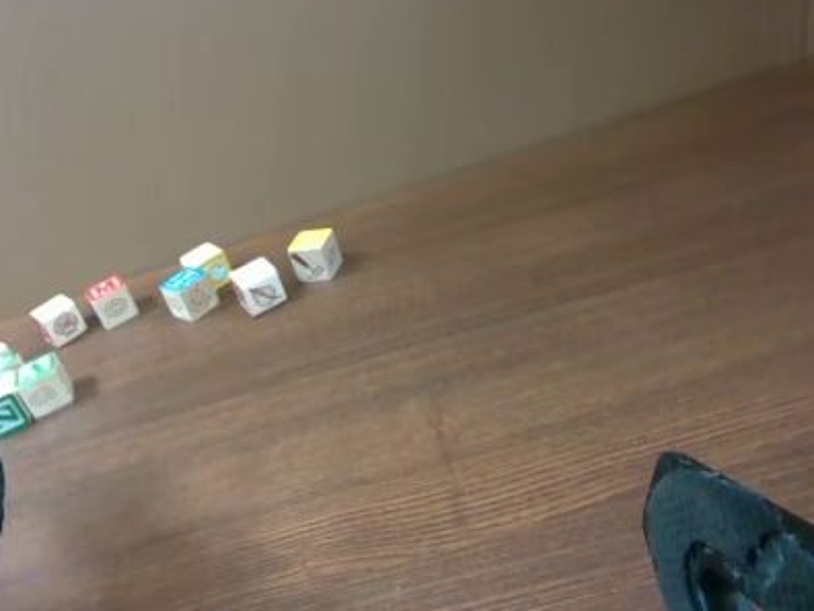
**Question:** I need the distance from the fingertips to the pale wooden cube at x=260, y=291. Answer in cm.
**Answer:** 41.4 centimeters away.

